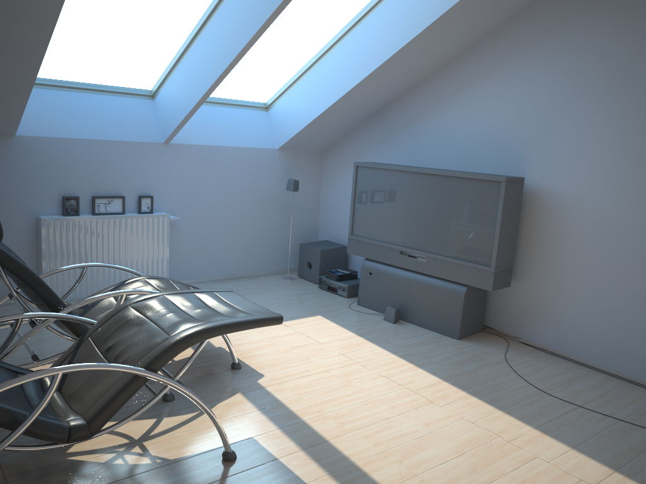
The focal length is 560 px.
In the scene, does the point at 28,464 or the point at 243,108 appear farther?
the point at 243,108

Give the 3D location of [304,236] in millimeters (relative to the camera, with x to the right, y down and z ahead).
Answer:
(-232, -75, 6973)

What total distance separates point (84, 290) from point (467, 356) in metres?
3.54

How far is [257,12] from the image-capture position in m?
4.15

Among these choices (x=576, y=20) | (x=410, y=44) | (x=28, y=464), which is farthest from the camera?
(x=410, y=44)

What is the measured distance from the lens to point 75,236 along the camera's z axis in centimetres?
515

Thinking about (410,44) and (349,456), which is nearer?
(349,456)

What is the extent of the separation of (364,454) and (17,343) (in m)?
1.97

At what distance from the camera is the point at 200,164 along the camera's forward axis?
592cm

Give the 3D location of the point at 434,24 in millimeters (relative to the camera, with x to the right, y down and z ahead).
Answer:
(927, -1815, 4660)

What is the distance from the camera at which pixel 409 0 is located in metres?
4.81

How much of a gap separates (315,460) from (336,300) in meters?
3.00

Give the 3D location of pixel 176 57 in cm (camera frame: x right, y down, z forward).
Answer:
(-136, -173, 522)

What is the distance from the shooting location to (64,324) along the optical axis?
3.25 m

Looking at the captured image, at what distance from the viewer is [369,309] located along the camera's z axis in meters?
5.60

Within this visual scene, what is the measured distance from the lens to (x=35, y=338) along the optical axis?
4.27 m

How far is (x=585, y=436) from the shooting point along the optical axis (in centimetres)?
336

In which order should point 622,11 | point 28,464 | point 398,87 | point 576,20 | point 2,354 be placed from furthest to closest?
1. point 398,87
2. point 576,20
3. point 622,11
4. point 2,354
5. point 28,464

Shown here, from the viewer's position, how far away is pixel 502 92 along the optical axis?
4.93m

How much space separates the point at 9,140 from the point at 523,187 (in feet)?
14.4

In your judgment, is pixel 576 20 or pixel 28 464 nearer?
pixel 28 464

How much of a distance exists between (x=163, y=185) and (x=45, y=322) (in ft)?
9.17

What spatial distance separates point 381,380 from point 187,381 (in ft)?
4.39
